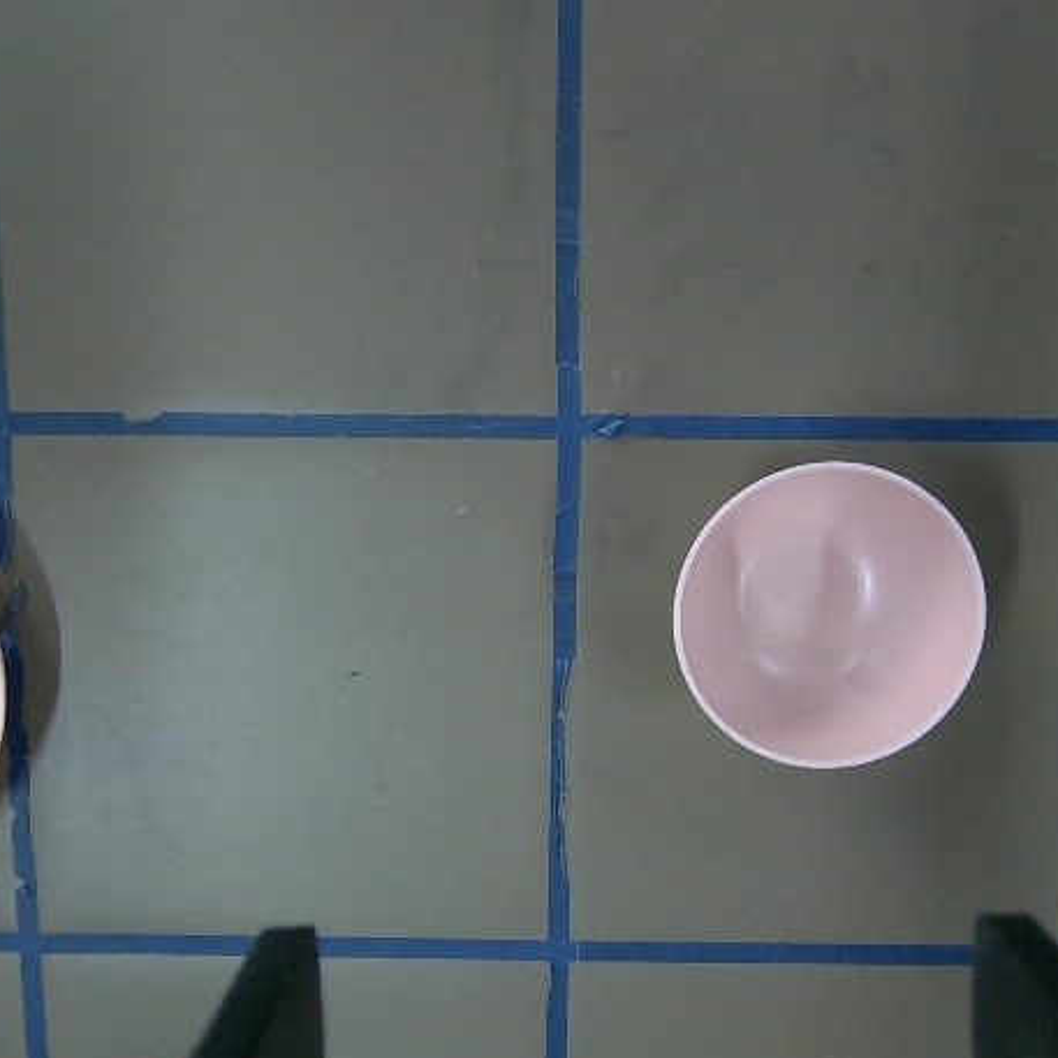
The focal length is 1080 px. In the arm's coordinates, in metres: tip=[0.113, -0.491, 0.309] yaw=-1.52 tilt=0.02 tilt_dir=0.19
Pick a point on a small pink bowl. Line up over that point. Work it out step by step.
Small pink bowl: pixel (829, 600)
Where the gripper would land: (596, 635)
Offset right in the image ≈ 0.099 m
Offset up in the image ≈ 0.013 m
Image right, in the arm's axes = (cos(yaw), sin(yaw)) = (cos(-1.52), sin(-1.52)) = (0.051, -0.999)
Image up, in the arm's axes = (-sin(yaw), cos(yaw)) = (0.999, 0.051)
Move = offset right × image right + offset up × image up = 0.099 × (0.051, -0.999) + 0.013 × (0.999, 0.051) = (0.018, -0.098) m
Goal = tip + move = (0.113, -0.491) + (0.018, -0.098) = (0.131, -0.589) m
Distance to move = √(0.018² + (-0.098)²) = 0.100 m
Lined up before moving (within 0.02 m)? 0.100 ≥ 0.02, so no
